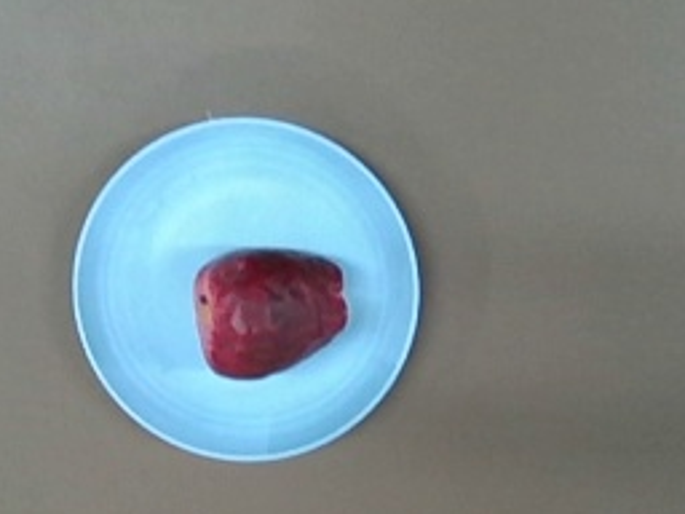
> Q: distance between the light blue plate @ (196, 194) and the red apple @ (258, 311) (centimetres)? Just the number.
9.8
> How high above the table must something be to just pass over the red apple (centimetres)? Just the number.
7.7
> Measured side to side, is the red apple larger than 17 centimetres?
no
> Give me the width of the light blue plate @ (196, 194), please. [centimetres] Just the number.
19.9
